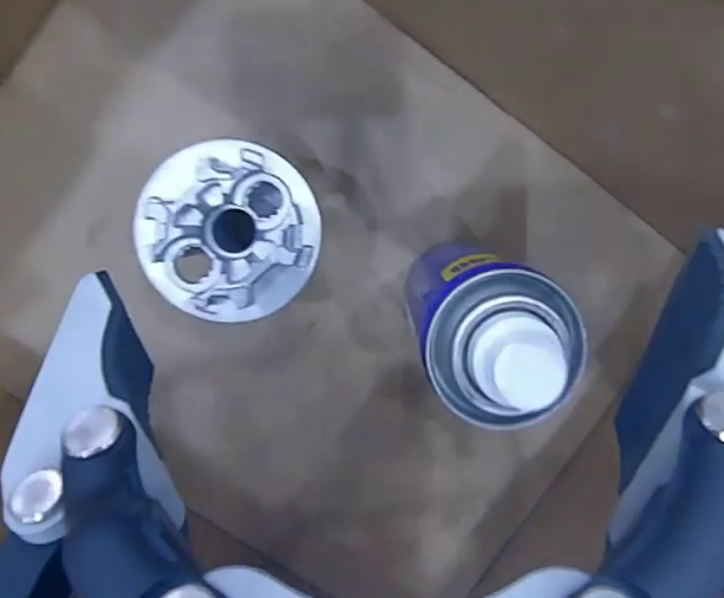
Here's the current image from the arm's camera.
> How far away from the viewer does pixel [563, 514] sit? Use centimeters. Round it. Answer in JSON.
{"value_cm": 23}
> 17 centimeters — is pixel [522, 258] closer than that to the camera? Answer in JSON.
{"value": false}
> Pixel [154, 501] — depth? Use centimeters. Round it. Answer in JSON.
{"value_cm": 8}
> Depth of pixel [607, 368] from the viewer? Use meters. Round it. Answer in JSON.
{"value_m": 0.24}
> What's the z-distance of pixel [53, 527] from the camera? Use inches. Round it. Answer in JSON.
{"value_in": 3}
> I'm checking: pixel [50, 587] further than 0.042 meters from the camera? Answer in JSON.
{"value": true}
